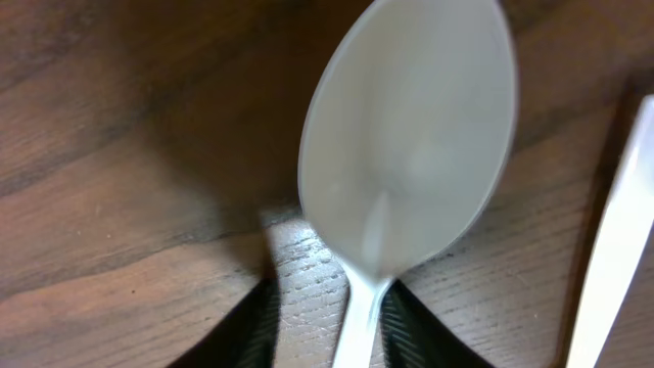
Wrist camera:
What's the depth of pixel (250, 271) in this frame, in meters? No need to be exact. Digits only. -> 0.09
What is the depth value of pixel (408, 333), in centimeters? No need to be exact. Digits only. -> 7
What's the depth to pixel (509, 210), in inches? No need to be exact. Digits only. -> 3
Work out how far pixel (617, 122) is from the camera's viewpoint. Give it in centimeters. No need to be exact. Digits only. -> 7
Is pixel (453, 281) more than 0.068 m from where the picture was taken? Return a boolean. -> True
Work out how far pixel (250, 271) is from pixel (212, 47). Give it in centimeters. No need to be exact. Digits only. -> 6
